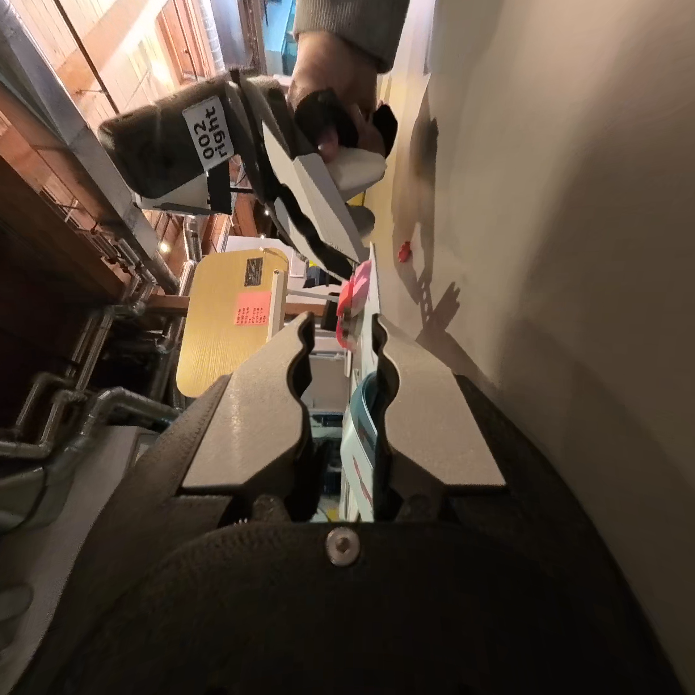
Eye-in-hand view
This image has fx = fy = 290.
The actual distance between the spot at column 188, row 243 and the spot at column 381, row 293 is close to 190.9 inches.
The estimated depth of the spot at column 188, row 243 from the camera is 168.0 inches.
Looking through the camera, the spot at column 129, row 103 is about 139.3 inches away.
